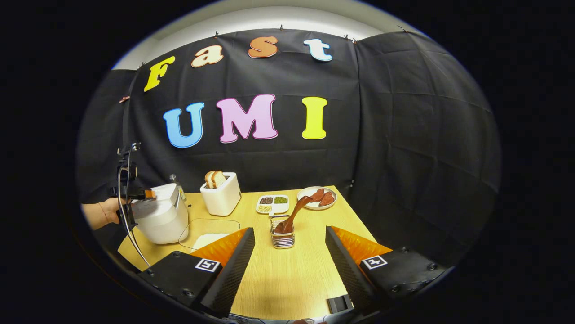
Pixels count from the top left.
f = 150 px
- From the camera, how far is point (212, 165)?
- 86.7 cm
- What's the range from the camera to the wooden spoon located at (294, 213)?
- 43.4 cm
- Compare the toaster located at (221, 194) with point (264, 183): which one is closer to the camera?
- the toaster located at (221, 194)
